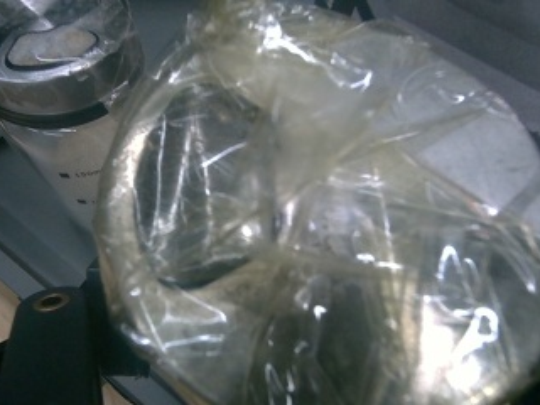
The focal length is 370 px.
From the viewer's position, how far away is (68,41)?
11.6 centimetres

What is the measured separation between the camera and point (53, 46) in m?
0.115

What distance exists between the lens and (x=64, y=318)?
0.208 feet

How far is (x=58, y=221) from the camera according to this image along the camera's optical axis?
19.4 centimetres

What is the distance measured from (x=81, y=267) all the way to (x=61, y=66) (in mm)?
112

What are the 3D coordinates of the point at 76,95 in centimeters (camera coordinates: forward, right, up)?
(11.8, -6.4, 3.5)

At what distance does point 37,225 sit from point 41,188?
2.2 cm

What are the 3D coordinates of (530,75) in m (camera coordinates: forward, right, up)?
(1.523, 1.051, 0.515)

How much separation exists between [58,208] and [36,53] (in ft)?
0.349

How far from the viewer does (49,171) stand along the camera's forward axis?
14.6cm

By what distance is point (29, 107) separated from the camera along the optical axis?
0.382ft

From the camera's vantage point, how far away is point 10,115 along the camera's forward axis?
0.393 feet

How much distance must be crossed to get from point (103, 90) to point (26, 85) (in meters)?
0.023

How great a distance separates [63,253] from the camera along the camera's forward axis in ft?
0.615

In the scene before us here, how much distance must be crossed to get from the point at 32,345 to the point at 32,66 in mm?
92

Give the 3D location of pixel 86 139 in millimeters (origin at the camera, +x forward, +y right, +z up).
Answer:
(134, -68, 24)

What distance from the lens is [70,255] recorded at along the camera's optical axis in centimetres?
18.7
